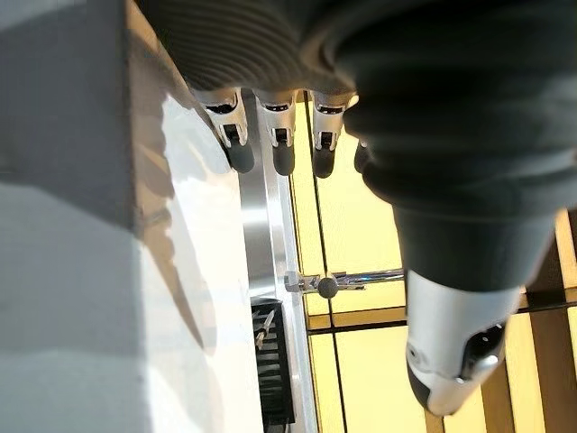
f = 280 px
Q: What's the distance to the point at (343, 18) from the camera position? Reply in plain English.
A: I'd estimate 50 mm.
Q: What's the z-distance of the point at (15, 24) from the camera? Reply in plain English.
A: It's roughly 67 mm from the lens.
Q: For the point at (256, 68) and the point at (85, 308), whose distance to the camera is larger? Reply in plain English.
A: It would be the point at (256, 68).
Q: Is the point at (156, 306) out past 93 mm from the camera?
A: no
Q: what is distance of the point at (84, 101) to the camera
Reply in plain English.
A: Close to 65 mm.
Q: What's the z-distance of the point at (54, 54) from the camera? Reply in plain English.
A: Roughly 67 mm from the viewpoint.
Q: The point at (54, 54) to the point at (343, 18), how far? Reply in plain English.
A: They're about 68 mm apart.
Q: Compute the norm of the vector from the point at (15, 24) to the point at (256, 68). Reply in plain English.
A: About 59 mm, straight-line.
